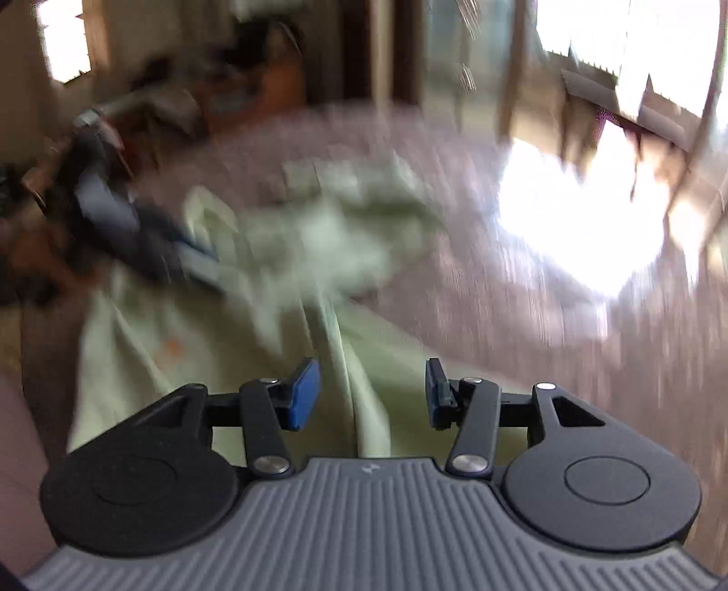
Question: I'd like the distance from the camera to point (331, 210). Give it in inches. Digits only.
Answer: 12.3

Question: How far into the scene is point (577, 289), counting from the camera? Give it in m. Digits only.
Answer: 0.239

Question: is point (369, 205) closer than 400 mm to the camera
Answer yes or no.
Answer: yes

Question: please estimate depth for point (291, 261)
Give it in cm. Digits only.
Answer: 27.6

